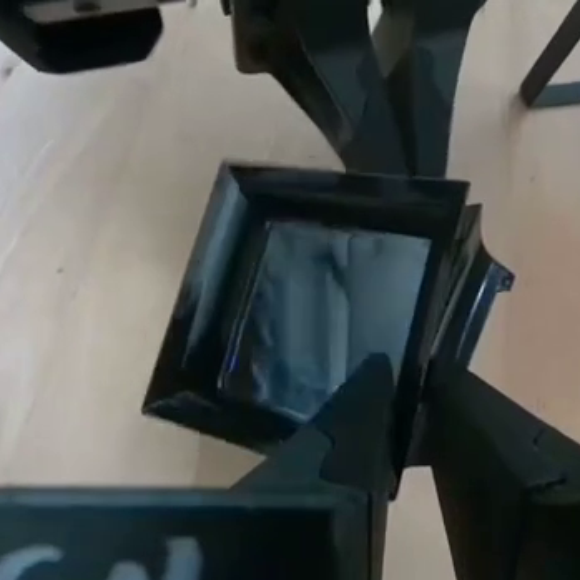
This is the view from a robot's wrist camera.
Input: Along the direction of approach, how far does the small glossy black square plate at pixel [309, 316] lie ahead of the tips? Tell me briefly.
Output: 13mm forward.
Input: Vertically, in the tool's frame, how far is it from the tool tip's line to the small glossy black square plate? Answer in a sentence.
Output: Nudge it 11mm up.
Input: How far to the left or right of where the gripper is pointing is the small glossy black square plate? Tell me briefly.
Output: Best guess: 20mm left.
